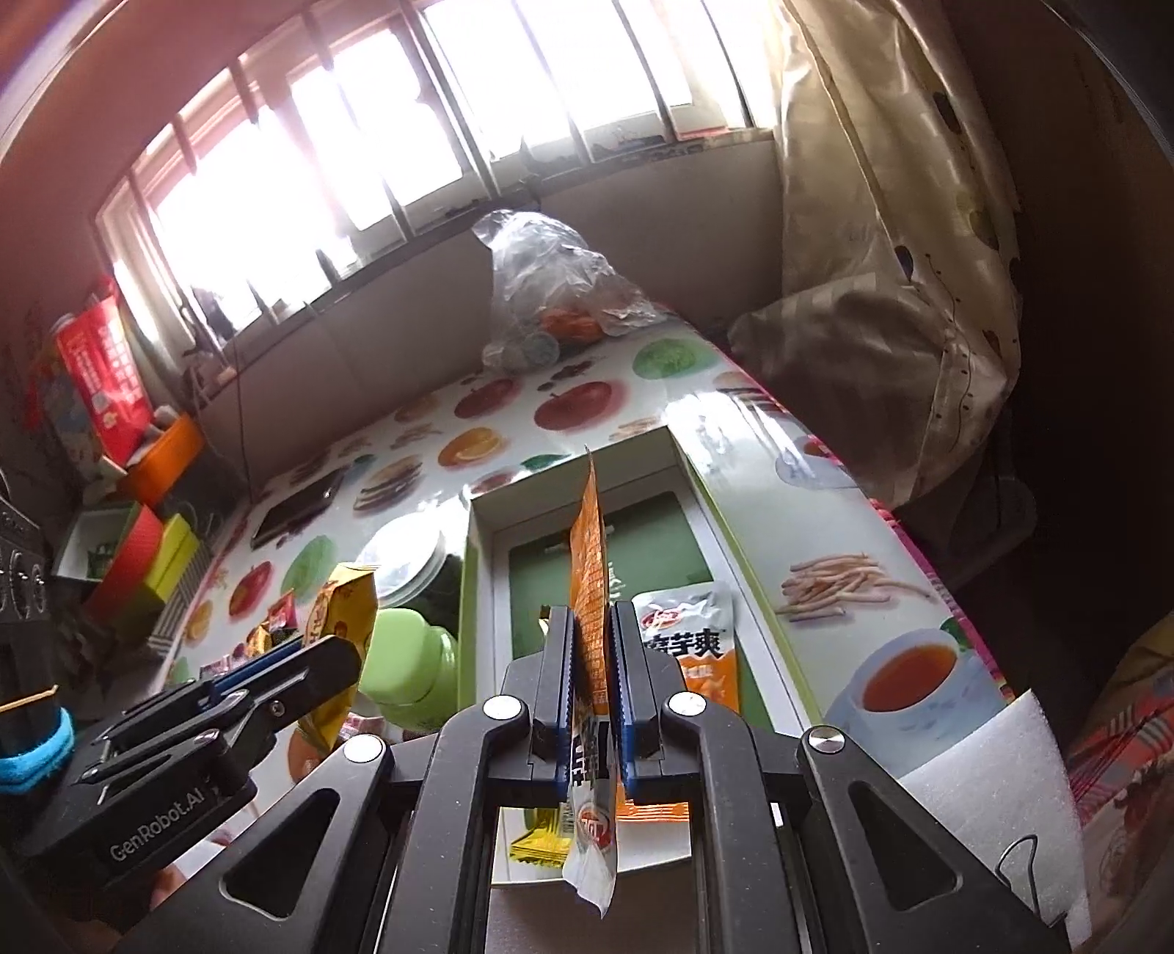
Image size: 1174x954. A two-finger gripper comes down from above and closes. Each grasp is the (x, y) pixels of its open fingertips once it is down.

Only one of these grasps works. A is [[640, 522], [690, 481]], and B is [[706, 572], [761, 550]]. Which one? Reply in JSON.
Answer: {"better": "B", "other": "off_balance"}

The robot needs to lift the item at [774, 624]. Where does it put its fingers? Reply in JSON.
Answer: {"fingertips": [[723, 597], [770, 578]]}

